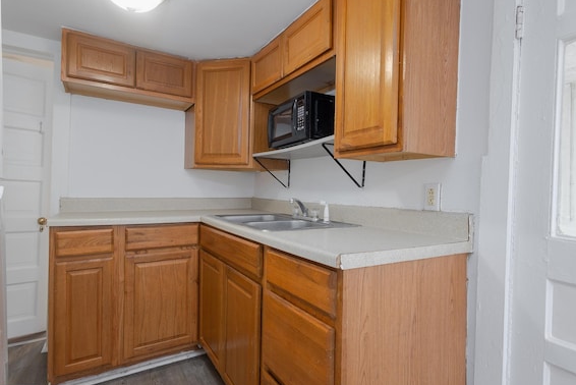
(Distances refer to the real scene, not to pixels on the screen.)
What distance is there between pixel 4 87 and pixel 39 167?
1.91 ft

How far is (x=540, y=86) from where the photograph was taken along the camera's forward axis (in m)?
1.03

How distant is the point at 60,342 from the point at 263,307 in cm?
125

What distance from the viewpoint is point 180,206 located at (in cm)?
263

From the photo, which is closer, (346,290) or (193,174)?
(346,290)

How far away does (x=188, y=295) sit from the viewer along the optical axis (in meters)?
2.07

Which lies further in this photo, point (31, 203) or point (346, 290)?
point (31, 203)

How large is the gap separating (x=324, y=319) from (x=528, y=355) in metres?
0.72

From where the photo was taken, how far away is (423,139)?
3.85 ft

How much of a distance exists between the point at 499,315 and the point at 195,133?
7.03 feet

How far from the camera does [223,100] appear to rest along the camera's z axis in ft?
7.65

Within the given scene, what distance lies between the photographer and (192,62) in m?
2.38

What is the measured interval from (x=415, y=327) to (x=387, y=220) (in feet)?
1.87

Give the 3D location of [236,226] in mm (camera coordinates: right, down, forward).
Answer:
(-257, 171, 1578)

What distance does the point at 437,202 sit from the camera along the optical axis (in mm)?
1309

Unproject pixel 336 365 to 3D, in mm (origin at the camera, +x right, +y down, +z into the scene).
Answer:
(142, 506, 918)

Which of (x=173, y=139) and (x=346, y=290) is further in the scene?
(x=173, y=139)

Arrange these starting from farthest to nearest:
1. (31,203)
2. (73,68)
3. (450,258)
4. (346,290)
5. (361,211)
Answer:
(31,203) → (73,68) → (361,211) → (450,258) → (346,290)

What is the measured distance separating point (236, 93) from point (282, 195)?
2.74 feet

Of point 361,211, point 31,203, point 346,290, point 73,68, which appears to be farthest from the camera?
point 31,203

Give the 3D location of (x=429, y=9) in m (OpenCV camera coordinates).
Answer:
(0.53, -0.69, 1.16)

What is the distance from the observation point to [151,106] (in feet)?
8.22

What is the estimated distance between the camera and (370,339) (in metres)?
0.95
